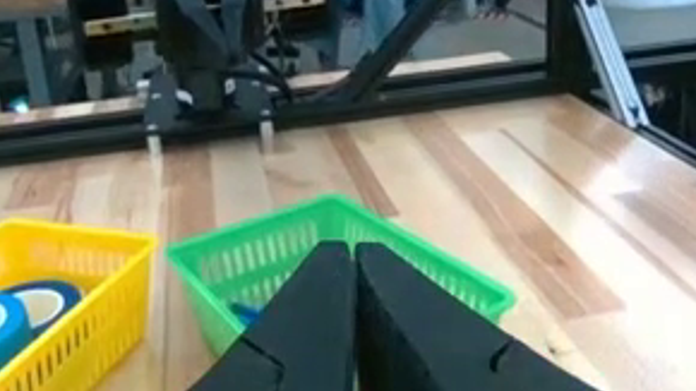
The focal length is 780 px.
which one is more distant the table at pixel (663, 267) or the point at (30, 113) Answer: The point at (30, 113) is more distant.
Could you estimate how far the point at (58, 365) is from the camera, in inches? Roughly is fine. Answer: I'd estimate 14 in.
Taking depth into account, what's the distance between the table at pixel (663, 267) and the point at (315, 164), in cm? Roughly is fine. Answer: Around 29 cm.
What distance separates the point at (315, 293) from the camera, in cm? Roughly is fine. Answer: About 9 cm.
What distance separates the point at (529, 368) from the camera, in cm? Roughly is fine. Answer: Around 7 cm.
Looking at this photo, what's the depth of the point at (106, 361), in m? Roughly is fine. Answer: 0.40 m, roughly.
